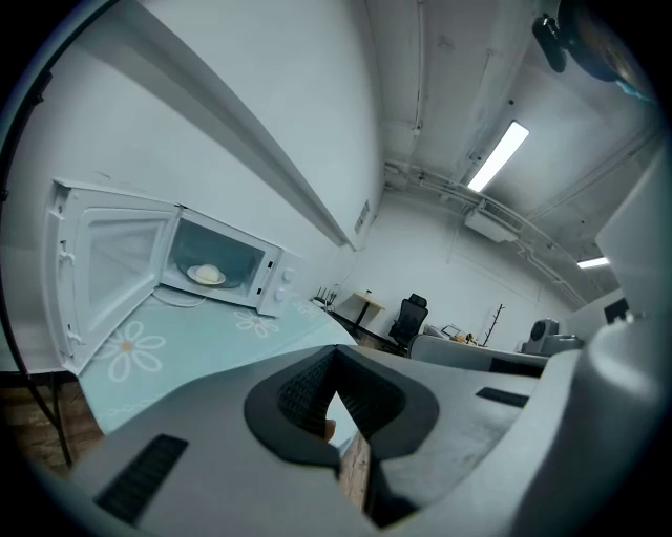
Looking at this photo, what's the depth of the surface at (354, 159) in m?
From the lens, the surface at (354, 159) is about 1.52 meters away.
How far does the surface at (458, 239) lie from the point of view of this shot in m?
In camera coordinates, the surface at (458, 239) has a depth of 2.79 meters.
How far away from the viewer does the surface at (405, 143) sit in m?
Along the camera's viewing axis, the surface at (405, 143) is 1.91 meters out.
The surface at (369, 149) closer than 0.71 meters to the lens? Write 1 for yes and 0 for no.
0
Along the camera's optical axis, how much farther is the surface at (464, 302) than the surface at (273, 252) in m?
In this image, the surface at (464, 302) is behind the surface at (273, 252) by roughly 2.07 meters.
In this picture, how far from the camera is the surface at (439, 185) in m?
The surface at (439, 185) appears at a camera distance of 2.46 meters.
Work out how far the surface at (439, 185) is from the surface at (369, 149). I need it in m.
The 3D distance between the surface at (439, 185) and the surface at (369, 149) comes to 1.70 meters.
